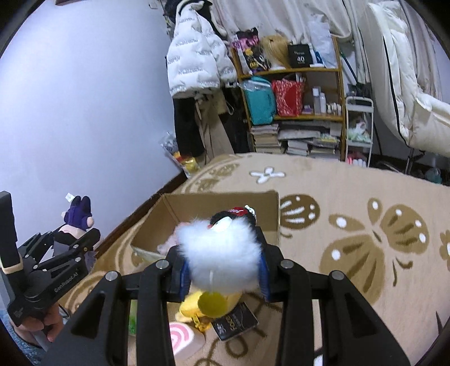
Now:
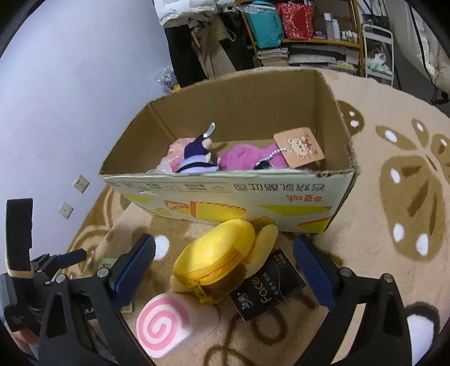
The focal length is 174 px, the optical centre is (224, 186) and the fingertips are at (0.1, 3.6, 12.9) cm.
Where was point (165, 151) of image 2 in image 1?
[171, 231]
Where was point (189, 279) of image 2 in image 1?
[190, 313]
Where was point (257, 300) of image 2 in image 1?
[228, 329]
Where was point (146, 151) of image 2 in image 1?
[159, 230]
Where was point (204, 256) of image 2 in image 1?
[199, 301]
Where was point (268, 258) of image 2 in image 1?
[236, 305]
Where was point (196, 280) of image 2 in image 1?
[194, 313]
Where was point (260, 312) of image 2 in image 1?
[230, 336]
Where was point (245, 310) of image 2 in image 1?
[221, 334]
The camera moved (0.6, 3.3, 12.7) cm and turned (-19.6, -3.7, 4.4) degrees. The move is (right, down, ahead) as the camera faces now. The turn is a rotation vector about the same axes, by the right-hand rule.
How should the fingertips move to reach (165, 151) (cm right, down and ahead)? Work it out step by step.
Same point in image 1: (171, 231)
Lens distortion: too large to triangulate
Estimated depth ~ 27.7 cm
Right of the camera ~ -9.9 cm
Down from the camera ~ -5.9 cm
Offset = (right, down, depth) - fingertips = (-9.9, -5.9, 27.7) - (0.1, 3.6, 12.9) = (-10.0, -9.5, 14.8) cm
Between the fingers? no
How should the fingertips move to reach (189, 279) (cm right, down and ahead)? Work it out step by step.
Same point in image 1: (190, 313)
Lens distortion: too large to triangulate
Estimated depth ~ 11.8 cm
Right of the camera ~ -2.6 cm
Down from the camera ~ 7.1 cm
Offset = (right, down, depth) - fingertips = (-2.6, 7.1, 11.8) - (0.1, 3.6, 12.9) = (-2.7, 3.5, -1.1) cm
Between the fingers? no
